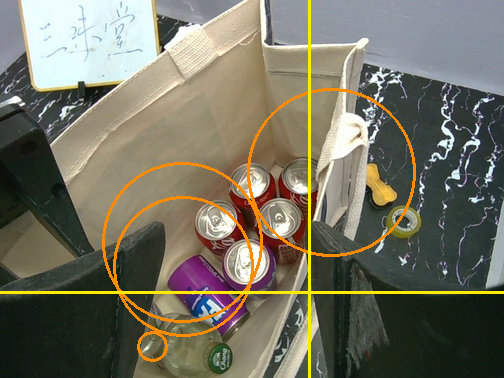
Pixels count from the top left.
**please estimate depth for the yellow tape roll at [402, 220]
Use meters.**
About 0.476 metres

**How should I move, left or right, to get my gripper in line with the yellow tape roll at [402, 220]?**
Right

